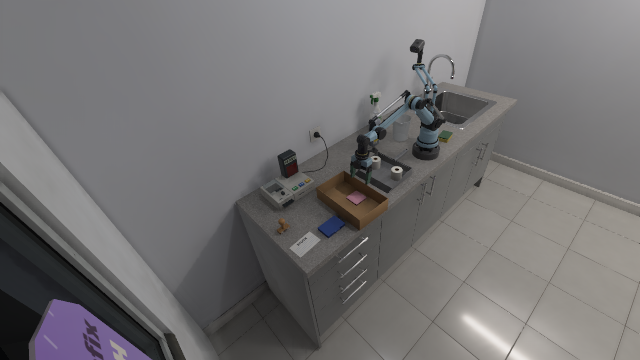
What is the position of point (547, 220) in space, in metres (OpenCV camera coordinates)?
(1.920, 0.342, 2.375)

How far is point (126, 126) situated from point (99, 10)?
0.372m

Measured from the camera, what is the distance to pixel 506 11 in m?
2.342

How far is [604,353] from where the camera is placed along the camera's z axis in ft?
5.331

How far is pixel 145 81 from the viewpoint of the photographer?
1024mm

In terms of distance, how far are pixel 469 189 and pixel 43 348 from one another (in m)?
3.001

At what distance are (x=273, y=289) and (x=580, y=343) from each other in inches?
75.62

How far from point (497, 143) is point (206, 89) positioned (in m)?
2.901

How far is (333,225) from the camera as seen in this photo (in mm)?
1328

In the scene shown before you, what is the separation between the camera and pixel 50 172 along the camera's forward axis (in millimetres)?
775

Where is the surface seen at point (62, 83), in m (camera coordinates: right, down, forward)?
(-0.805, -0.302, 0.880)

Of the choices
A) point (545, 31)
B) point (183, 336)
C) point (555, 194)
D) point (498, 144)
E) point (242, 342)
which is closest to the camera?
point (183, 336)

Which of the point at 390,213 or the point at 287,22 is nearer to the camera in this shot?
the point at 287,22

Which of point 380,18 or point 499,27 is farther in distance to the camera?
point 499,27

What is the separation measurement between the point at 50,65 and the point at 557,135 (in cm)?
334.7

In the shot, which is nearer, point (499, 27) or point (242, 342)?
point (242, 342)

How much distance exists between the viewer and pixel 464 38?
8.044 ft

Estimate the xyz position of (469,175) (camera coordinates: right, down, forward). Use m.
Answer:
(1.238, -0.037, 2.330)

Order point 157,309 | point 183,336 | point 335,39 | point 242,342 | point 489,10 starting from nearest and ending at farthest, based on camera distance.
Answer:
point 157,309, point 183,336, point 335,39, point 242,342, point 489,10

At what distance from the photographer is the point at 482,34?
100.48 inches

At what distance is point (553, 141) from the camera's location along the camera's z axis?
99.88 inches

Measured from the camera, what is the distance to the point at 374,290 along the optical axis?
2.038 meters

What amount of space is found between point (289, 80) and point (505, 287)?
1.997m
